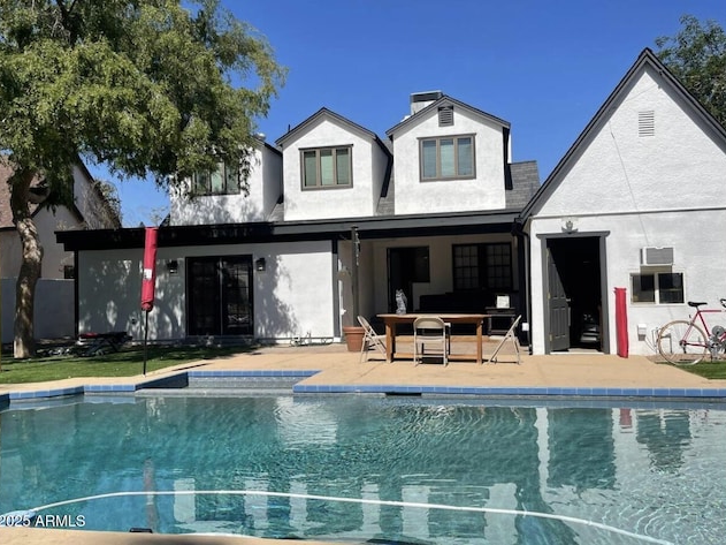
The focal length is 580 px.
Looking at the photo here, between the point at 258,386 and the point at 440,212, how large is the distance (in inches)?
272

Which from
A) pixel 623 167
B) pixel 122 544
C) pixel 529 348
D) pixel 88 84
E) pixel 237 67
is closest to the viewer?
pixel 122 544

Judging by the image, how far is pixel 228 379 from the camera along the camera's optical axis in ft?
32.4

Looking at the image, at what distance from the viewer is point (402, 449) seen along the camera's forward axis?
5774mm

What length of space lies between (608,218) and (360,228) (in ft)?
22.0

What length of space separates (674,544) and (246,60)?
13.7 meters

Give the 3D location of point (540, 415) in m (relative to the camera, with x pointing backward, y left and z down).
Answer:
(-6.80, -2.07, 1.67)

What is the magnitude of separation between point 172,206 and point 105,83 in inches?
277

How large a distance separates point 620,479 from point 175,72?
10596 mm

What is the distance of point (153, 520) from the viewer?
4.30m

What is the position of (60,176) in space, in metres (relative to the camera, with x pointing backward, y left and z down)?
(-10.84, 5.65, -1.78)

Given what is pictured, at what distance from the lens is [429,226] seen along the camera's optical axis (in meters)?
14.0

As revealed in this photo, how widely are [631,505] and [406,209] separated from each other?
1120 cm

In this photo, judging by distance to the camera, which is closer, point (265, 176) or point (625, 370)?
point (625, 370)

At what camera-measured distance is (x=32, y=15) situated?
10424 mm

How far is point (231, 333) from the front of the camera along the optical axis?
15684 millimetres

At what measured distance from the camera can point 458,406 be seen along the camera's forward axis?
24.0 feet

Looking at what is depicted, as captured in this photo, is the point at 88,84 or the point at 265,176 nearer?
the point at 88,84

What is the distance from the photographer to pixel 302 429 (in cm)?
670

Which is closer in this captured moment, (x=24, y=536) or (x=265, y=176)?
(x=24, y=536)

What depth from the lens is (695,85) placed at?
426 inches

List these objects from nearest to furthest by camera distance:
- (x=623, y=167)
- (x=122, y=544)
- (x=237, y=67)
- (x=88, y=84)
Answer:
(x=122, y=544)
(x=623, y=167)
(x=88, y=84)
(x=237, y=67)

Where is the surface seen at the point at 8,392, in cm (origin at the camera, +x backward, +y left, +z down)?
(-856, 523, 177)
